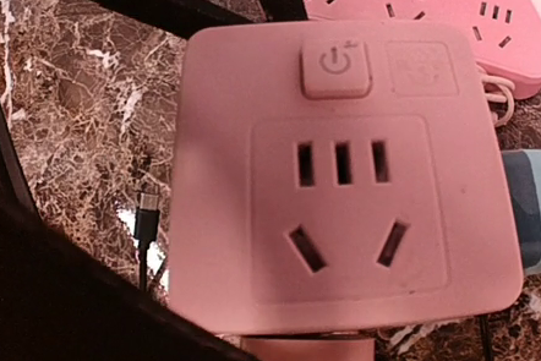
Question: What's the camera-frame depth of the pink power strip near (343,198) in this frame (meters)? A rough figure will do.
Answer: That's 0.07 meters.

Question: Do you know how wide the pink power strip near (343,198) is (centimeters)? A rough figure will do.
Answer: I'd estimate 6 centimeters.

